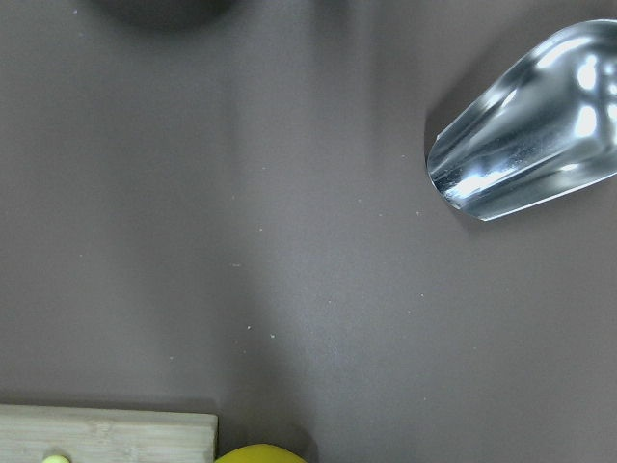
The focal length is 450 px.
Input: If I'm looking through this camera, how far away is the surface at column 117, row 265? Answer in inches. Digits only.
Output: 13.1
Input: camera to the surface at column 73, row 164 distance pls
Answer in inches. Digits only.
Output: 12.4
Input: what is distance between the surface at column 265, row 58 and the surface at column 73, row 164
Answer in inches. Digits only.
Output: 6.1
Input: What is the depth value of the surface at column 40, row 315? Answer in inches. Digits only.
Output: 13.3
Input: At what distance from the camera does the surface at column 59, row 357 appear? Answer in inches. Digits only.
Output: 13.6
Input: Depth reading at the surface at column 322, row 52? Answer in inches. Digits only.
Output: 12.0
